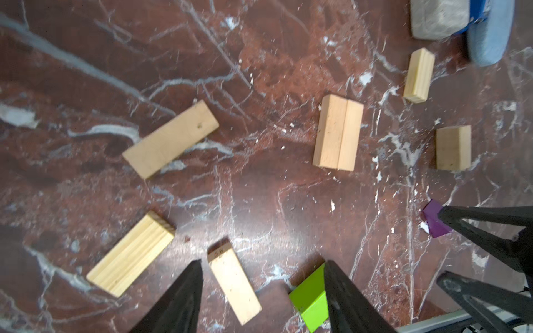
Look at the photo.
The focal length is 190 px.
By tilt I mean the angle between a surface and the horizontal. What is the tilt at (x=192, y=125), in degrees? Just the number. 1
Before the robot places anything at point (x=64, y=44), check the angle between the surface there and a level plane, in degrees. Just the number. 0
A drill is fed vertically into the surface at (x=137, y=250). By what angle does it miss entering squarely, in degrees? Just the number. 2
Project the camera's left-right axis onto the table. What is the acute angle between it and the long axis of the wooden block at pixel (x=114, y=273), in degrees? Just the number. 43
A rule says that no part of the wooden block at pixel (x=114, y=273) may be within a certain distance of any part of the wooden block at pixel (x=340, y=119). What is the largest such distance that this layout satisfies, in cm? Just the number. 15.3
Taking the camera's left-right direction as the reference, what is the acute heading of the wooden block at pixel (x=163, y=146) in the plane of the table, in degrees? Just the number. 35
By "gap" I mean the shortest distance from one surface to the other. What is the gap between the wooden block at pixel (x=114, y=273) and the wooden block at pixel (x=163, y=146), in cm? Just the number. 2.8
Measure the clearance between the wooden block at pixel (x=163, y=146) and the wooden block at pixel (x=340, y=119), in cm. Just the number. 10.8
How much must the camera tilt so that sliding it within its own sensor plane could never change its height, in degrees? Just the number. 21
